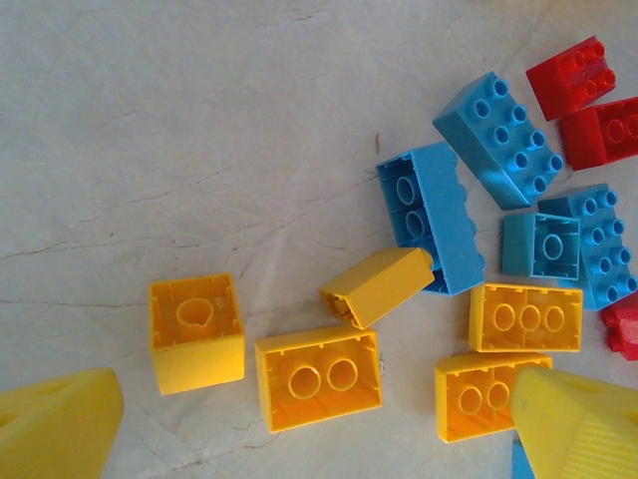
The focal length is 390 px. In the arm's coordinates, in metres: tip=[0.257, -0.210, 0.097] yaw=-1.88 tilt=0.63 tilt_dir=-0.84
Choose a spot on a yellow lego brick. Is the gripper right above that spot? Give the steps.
Yellow lego brick: at (317, 374)
Spot straight below the gripper: (261, 344)
Error right in the image ≈ 0.021 m
Error up in the image ≈ -0.013 m
Image right, in the arm's axes = (cos(yaw), sin(yaw)) = (cos(-1.88), sin(-1.88)) = (-0.304, -0.953)
Image up, in the arm's axes = (-sin(yaw), cos(yaw)) = (0.953, -0.304)
Move = error right · image right + error up · image up = 0.021 · (-0.304, -0.953) + (-0.013) · (0.953, -0.304) = (-0.019, -0.016) m
New position = tip + move = (0.257, -0.210) + (-0.019, -0.016) = (0.238, -0.226) m
Distance to move = √((-0.019)² + (-0.016)²) = 0.025 m
Lined up (within 0.02 m)? 0.025 ≥ 0.02, so no
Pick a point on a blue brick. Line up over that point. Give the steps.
Blue brick: at (483, 124)
Spot straight below the gripper: (261, 344)
Error right in the image ≈ 0.107 m
Error up in the image ≈ 0.097 m
Image right, in the arm's axes = (cos(yaw), sin(yaw)) = (cos(-1.88), sin(-1.88)) = (-0.304, -0.953)
Image up, in the arm's axes = (-sin(yaw), cos(yaw)) = (0.953, -0.304)
Move = error right · image right + error up · image up = 0.107 · (-0.304, -0.953) + 0.097 · (0.953, -0.304) = (0.060, -0.131) m
New position = tip + move = (0.257, -0.210) + (0.060, -0.131) = (0.317, -0.341) m
Distance to move = √(0.060² + (-0.131)²) = 0.144 m
Lined up before moving (within 0.02 m)? 0.144 ≥ 0.02, so no
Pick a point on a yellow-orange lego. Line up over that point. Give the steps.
Yellow-orange lego: at (473, 383)
Spot straight below the gripper: (261, 344)
Error right in the image ≈ 0.098 m
Error up in the image ≈ -0.025 m
Image right, in the arm's axes = (cos(yaw), sin(yaw)) = (cos(-1.88), sin(-1.88)) = (-0.304, -0.953)
Image up, in the arm's axes = (-sin(yaw), cos(yaw)) = (0.953, -0.304)
Move = error right · image right + error up · image up = 0.098 · (-0.304, -0.953) + (-0.025) · (0.953, -0.304) = (-0.054, -0.086) m
New position = tip + move = (0.257, -0.210) + (-0.054, -0.086) = (0.203, -0.296) m
Distance to move = √((-0.054)² + (-0.086)²) = 0.102 m
Lined up before moving (within 0.02 m)? 0.102 ≥ 0.02, so no
